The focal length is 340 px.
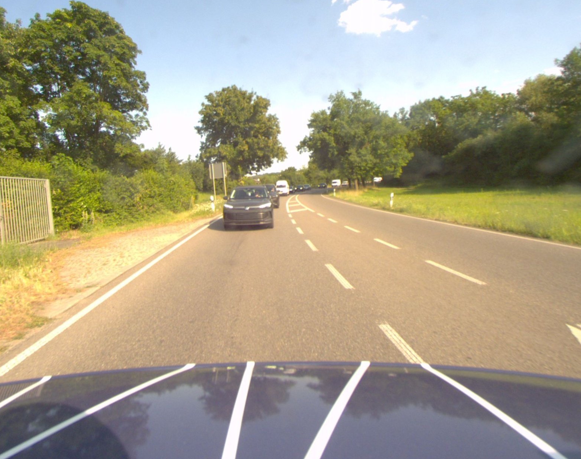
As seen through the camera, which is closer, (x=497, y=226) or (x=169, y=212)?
(x=497, y=226)

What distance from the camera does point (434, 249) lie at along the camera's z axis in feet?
29.2

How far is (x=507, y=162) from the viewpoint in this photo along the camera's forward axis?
5175cm

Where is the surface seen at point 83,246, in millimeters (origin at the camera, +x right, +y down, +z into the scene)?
(-7003, 581, 10767)

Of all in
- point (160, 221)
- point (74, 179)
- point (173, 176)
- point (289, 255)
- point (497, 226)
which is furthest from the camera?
point (173, 176)

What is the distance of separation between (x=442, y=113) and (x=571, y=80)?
108 feet

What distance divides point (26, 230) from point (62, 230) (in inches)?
53.3

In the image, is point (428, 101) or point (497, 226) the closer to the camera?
point (497, 226)

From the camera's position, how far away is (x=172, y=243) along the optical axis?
34.4 feet

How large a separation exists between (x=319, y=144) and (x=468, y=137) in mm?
38667

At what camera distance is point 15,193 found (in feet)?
40.0

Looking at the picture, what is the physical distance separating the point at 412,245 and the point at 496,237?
3128 millimetres

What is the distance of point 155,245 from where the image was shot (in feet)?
33.2

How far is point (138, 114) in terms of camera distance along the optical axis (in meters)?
29.5

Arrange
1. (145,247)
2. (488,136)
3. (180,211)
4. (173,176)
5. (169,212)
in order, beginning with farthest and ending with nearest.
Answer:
(488,136)
(173,176)
(180,211)
(169,212)
(145,247)

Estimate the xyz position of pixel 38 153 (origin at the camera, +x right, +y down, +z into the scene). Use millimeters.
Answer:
(-21895, -6483, 26459)

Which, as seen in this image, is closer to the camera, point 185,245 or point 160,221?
point 185,245

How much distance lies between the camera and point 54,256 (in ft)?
29.2

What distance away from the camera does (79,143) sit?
25.3 metres

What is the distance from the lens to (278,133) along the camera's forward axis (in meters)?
44.9

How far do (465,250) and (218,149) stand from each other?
115 feet

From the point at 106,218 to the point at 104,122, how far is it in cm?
1286

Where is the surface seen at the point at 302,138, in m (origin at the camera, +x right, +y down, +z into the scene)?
(1.56, -14.04, 51.41)
